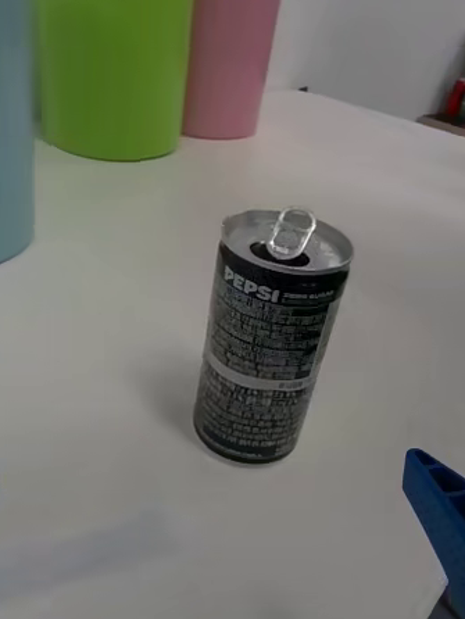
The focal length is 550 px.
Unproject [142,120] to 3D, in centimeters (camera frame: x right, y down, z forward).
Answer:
(-9.2, -19.2, 55.1)

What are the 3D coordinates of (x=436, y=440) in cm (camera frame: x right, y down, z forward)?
(10.3, 6.6, 27.9)

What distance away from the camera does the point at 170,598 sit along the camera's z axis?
19.0 centimetres

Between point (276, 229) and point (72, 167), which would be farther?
point (72, 167)

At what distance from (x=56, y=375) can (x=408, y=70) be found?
1.307 metres

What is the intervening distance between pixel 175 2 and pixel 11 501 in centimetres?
47.6

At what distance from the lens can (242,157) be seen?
630 mm

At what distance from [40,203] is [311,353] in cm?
32.7

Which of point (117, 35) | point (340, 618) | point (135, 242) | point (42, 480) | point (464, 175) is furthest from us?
point (464, 175)

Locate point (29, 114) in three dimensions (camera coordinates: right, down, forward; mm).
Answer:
(-134, -129, 355)

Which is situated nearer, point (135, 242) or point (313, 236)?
point (313, 236)

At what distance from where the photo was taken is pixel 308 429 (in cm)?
27.2

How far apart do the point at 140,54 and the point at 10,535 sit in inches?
17.93

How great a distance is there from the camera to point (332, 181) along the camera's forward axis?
605 mm

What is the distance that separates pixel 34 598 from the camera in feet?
0.598

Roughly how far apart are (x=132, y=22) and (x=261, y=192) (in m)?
0.196

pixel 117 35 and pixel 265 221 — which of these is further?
pixel 117 35

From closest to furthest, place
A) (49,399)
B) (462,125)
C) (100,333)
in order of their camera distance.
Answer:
(49,399) → (100,333) → (462,125)

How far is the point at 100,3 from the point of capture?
483mm

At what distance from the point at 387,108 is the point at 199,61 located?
0.852 metres

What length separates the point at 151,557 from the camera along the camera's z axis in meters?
0.202

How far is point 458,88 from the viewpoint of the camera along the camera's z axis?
5.038ft

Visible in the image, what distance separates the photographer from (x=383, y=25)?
114.6 cm
